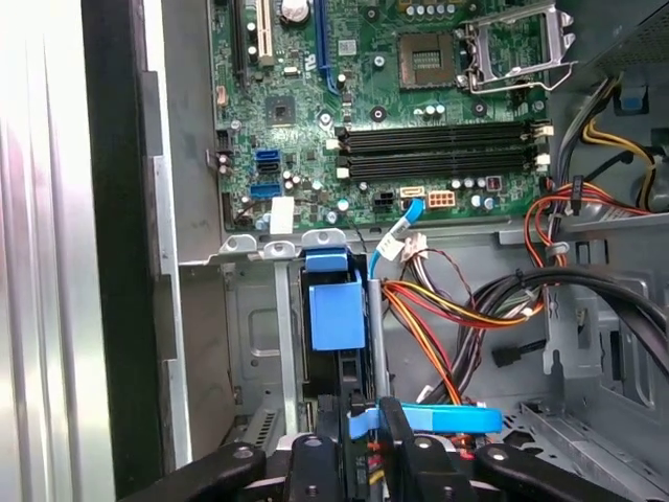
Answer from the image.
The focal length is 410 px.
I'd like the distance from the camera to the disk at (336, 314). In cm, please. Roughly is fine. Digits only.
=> 16
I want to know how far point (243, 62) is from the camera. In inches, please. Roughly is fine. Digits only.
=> 12
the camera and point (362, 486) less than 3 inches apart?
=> No.
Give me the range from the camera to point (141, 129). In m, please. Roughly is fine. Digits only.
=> 0.15
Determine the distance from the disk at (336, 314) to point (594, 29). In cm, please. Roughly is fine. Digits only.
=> 25
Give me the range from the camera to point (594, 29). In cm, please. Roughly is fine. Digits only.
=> 26
